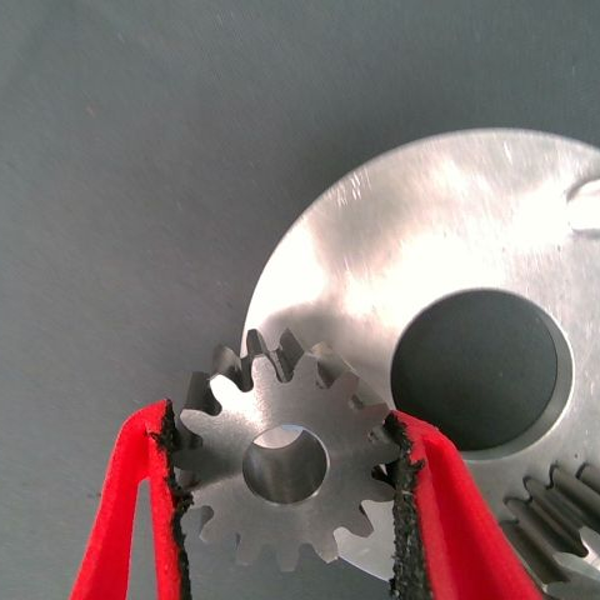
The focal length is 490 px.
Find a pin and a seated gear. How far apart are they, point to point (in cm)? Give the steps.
Pin: at (598, 206), depth ≈ 11.7 cm
Seated gear: at (560, 513), depth ≈ 12.4 cm
Offset in the image plane ≈ 7.8 cm
Depth offset = 12.4 - 11.7 = 0.7 cm
Total distance = √(offset in the image plane² + depth offset²) = √(7.8² + 0.7²) = 7.8 cm
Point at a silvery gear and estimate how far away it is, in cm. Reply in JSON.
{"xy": [235, 481], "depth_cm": 8.5}
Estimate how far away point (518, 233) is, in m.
0.130
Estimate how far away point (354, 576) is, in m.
0.154
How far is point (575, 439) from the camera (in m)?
0.136
